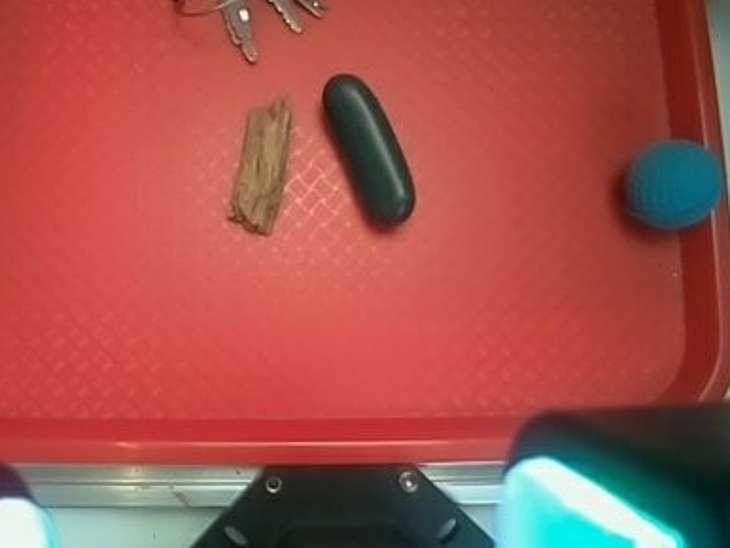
Prompt: What's the distance from my viewpoint to the red tray located at [275, 392]?
a) 183 mm
b) 280 mm
Response: b) 280 mm

Prompt: Check: point [301, 352] nearer than 620 mm to camera?
a) No
b) Yes
Response: b) Yes

Prompt: Can you estimate how far point [188, 524] is from the brown wood chip located at [260, 167]?
a) 166 mm
b) 311 mm
c) 584 mm
Response: a) 166 mm

Prompt: What's the depth of the dark oval case located at [367, 148] in this frame?
a) 279 mm
b) 144 mm
c) 75 mm
d) 540 mm
Response: a) 279 mm

Prompt: Can you tell how far point [188, 524] is from the camera?
a) 173 mm
b) 274 mm
Response: b) 274 mm

